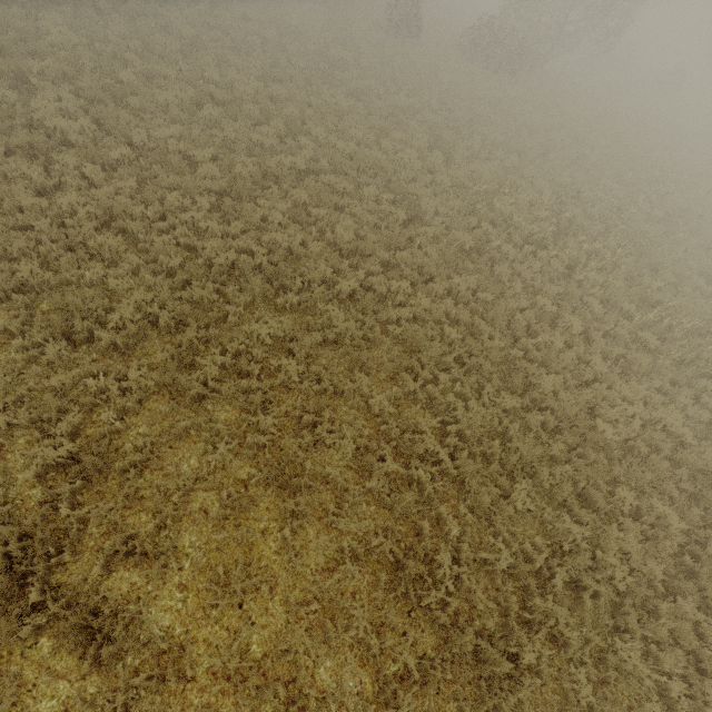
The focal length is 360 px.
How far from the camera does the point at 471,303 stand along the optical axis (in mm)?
10055

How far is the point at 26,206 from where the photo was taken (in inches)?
318

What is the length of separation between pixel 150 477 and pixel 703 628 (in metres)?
9.49

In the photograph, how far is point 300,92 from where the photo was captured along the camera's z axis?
1529cm

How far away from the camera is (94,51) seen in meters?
13.0

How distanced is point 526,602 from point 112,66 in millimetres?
18898

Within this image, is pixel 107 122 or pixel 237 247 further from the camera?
pixel 107 122

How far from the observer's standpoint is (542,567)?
6176mm

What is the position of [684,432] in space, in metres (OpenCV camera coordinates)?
(7.95, 1.84, 8.61)

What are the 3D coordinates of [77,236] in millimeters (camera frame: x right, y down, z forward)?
(-6342, -2722, 8102)

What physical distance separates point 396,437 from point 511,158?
658 inches

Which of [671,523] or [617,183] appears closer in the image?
[671,523]

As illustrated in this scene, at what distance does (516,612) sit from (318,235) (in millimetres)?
9470

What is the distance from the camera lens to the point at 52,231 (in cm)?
744

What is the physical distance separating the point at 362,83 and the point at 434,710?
2223cm

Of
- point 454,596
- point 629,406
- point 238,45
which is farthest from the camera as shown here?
point 238,45

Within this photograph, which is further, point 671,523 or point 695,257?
point 695,257

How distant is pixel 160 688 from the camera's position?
4.32 meters

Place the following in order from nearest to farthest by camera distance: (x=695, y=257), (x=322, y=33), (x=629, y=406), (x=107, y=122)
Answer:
(x=629, y=406) < (x=107, y=122) < (x=695, y=257) < (x=322, y=33)

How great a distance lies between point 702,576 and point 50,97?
64.3 ft

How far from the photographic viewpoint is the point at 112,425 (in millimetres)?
5535

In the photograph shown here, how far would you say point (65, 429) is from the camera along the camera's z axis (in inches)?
211
